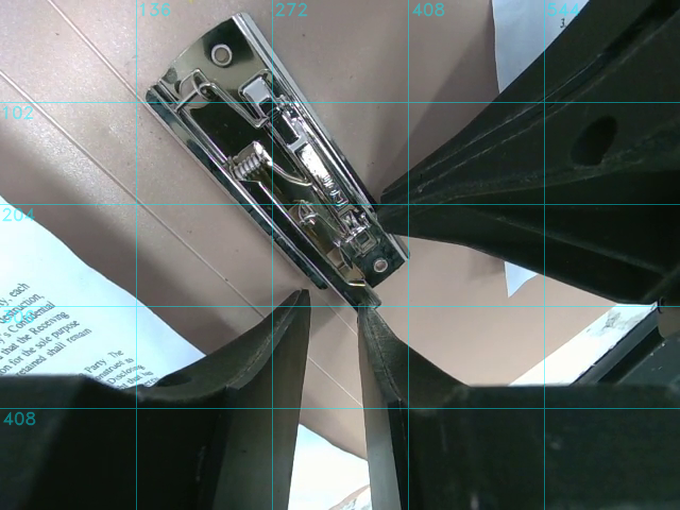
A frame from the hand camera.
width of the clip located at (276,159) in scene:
0.03m
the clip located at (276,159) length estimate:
0.10m
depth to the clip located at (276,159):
0.13m
